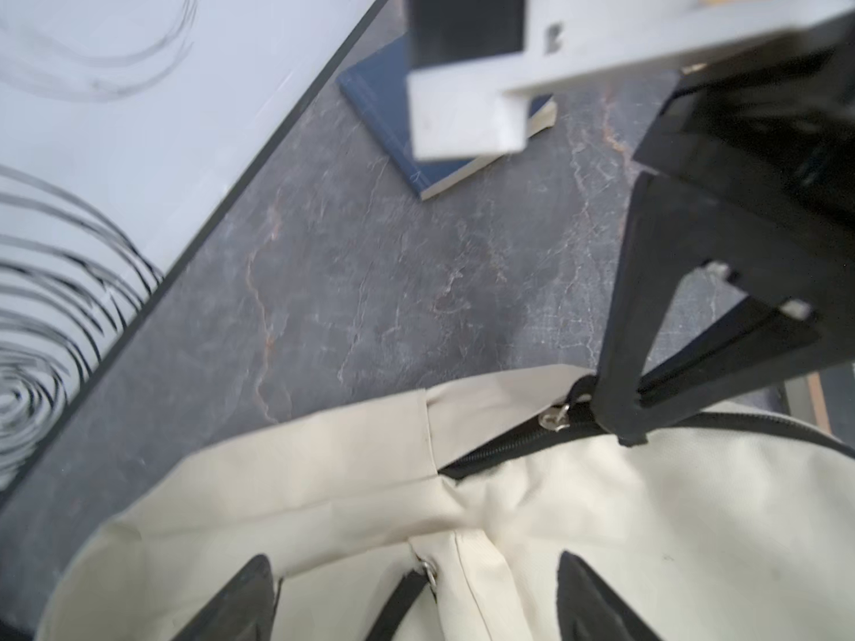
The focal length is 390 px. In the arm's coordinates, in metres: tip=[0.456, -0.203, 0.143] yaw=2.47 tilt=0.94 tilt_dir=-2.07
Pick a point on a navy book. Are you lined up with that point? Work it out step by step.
Navy book: at (373, 82)
Going straight down, the gripper lands at: (462, 561)
Offset right in the image ~ -0.070 m
Offset up in the image ~ 0.385 m
Image right, in the arm's axes = (cos(yaw), sin(yaw)) = (cos(2.47), sin(2.47)) = (-0.783, 0.622)
Image up, in the arm's axes = (-sin(yaw), cos(yaw)) = (-0.622, -0.783)
Move = offset right * image right + offset up * image up = -0.070 * (-0.783, 0.622) + 0.385 * (-0.622, -0.783) = (-0.185, -0.345) m
Goal = tip + move = (0.456, -0.203) + (-0.185, -0.345) = (0.271, -0.548) m
Length of the move = sqrt((-0.185)**2 + (-0.345)**2) = 0.391 m
Lined up (within 0.02 m)? 0.391 >= 0.02, so no
